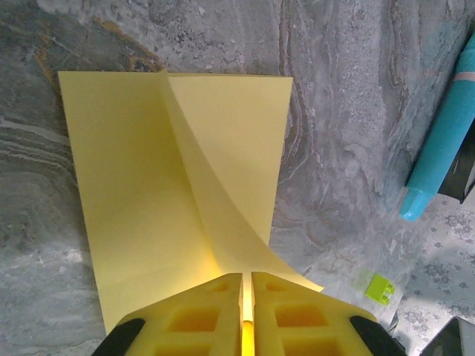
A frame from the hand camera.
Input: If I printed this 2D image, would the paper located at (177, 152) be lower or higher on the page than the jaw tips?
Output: Higher.
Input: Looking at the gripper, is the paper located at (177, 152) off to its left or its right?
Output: Left.
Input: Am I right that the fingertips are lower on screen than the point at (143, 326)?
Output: No.
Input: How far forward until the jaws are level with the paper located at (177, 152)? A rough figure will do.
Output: Roughly 0.04 m.
